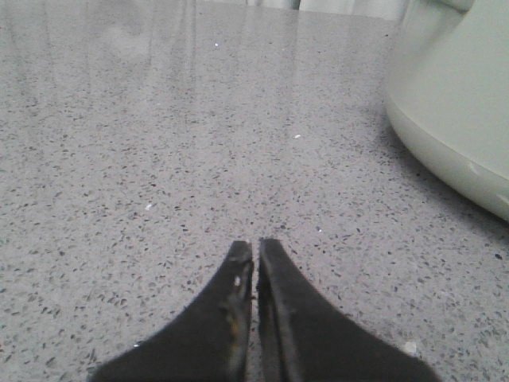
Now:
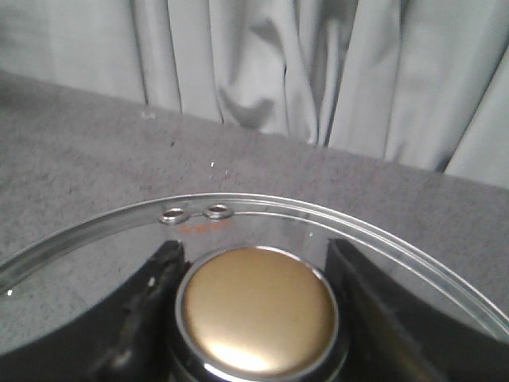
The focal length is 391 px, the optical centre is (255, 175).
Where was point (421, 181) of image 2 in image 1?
[279, 12]
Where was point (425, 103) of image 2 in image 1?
out of view
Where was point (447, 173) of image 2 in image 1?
[300, 8]
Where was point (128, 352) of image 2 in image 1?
on the gripper
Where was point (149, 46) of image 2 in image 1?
out of view
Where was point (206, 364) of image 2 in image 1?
out of view
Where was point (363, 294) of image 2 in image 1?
on the gripper
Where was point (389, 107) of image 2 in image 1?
out of view
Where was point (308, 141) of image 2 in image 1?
out of view
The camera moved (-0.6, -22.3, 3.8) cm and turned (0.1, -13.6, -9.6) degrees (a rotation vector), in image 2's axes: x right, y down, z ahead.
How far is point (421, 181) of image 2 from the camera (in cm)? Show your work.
Same point in image 1: (279, 12)
Lens distortion: small
Corrected for the turn = (279, 12) rotated by (-0.1, 13.6, 9.6) degrees = (404, 19)
Disparity in y = 19 - 181 = -162 px
Pixels from centre = 19 - 175 = -156 px
Depth = (focal length · move down - pixels from centre · move ahead) / disparity = (391 · (-22.3) - (-156) · 3.8) / (-162) = (-8719.3 - (-592.8)) / (-162) = -8126.5 / (-162) = 50.2 cm
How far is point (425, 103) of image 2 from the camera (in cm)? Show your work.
Same point in image 1: out of view, so can't triangulate
Depth ≈ 49.3 cm
